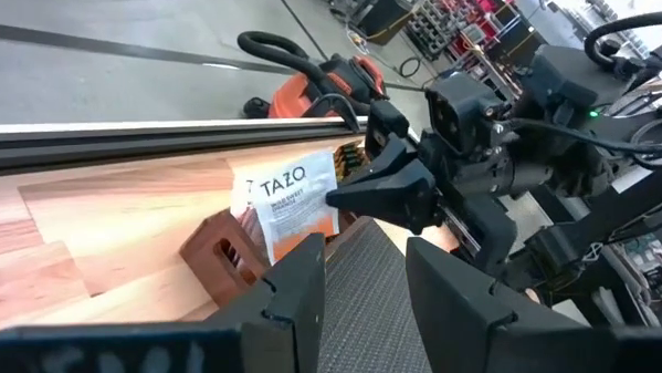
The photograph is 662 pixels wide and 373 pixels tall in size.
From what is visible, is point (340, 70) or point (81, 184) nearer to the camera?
point (81, 184)

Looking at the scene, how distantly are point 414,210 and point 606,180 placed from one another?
18.6 centimetres

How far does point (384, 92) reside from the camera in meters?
1.793

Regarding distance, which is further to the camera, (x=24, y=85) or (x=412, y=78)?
(x=412, y=78)

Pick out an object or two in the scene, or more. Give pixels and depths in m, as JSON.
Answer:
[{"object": "small brown wooden box", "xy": [220, 251], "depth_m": 0.268}]

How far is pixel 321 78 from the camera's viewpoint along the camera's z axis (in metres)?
1.677

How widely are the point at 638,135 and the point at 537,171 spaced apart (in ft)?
0.375

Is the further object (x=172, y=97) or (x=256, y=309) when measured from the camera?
(x=172, y=97)

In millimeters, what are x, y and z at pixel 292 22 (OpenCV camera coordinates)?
(-359, -1520, 3328)

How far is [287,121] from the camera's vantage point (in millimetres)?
483

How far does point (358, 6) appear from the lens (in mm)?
4448

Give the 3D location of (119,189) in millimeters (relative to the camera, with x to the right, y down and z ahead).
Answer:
(-164, 3, 280)

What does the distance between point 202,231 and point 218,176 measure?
102 millimetres

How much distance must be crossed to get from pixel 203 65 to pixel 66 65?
727mm

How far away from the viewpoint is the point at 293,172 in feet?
0.870

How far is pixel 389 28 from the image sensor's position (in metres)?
4.492

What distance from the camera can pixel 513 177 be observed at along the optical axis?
0.301 m

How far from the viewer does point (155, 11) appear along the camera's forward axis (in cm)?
202.5
